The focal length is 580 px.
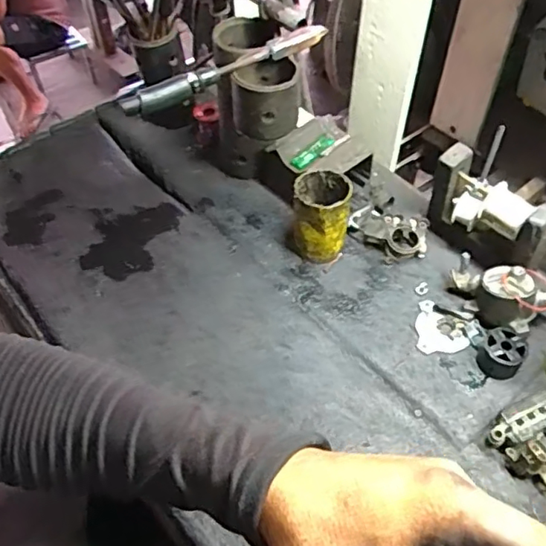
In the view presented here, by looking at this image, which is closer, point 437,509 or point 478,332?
point 437,509

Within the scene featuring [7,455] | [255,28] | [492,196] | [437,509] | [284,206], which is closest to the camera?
[437,509]

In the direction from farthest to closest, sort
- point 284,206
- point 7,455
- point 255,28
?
point 284,206, point 255,28, point 7,455

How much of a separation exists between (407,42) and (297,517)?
903 millimetres

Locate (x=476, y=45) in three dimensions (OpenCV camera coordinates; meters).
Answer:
(0.435, -0.486, 1.230)

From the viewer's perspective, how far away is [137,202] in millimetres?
947

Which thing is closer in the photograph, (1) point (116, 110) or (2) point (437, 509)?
(2) point (437, 509)

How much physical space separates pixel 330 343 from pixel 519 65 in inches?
88.10

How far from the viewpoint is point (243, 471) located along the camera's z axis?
26.7 cm

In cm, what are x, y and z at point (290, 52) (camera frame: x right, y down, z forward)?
(2.3, -29.0, 75.6)

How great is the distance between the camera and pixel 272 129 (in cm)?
77.2

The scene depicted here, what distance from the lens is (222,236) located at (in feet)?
2.895

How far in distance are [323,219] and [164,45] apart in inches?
16.08

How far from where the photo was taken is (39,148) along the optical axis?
3.338 feet

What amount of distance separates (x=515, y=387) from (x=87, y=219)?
0.682 meters

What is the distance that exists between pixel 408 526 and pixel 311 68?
2.754m

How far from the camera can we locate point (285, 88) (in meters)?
0.732

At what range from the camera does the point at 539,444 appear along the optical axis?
2.070 ft

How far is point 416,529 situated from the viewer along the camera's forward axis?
23.3 centimetres

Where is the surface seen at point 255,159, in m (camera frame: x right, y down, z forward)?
(-0.028, -0.183, 0.929)

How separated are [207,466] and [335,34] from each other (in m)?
2.009

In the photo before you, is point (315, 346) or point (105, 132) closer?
point (315, 346)

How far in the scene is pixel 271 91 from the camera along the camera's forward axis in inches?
28.48
